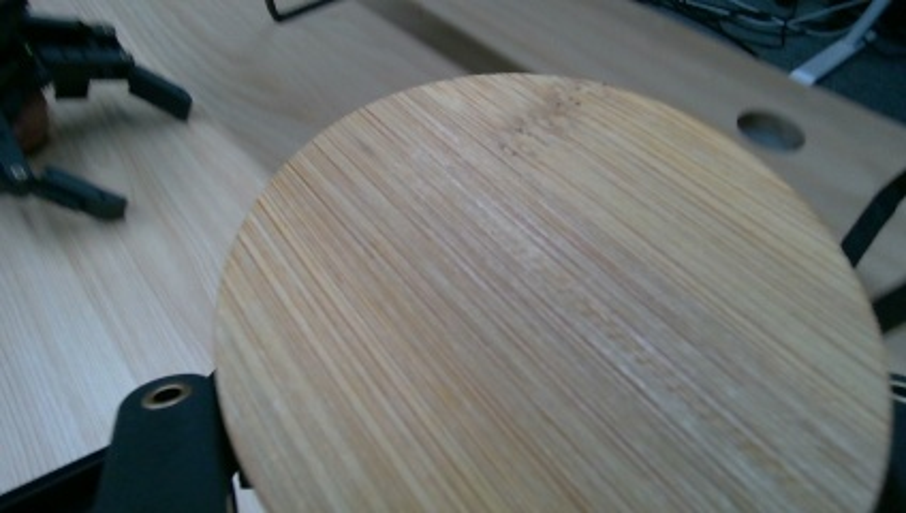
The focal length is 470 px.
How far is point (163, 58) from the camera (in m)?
0.389
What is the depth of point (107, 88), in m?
0.360
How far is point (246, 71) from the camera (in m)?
0.388
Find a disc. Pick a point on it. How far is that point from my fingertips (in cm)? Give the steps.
Where the fingertips would meet: pixel (488, 283), depth: about 11.2 cm
Disc: pixel (556, 311), depth: about 6.7 cm
Forward = object depth - fingertip depth = 6.7 - 11.2 = -4.5 cm
Right of the fingertips: about 0.6 cm
Down from the fingertips: about 0.1 cm
Total distance = sqrt(forward^2 + right^2 + down^2) = sqrt((-4.5)^2 + 0.6^2 + 0.1^2) = 4.5 cm
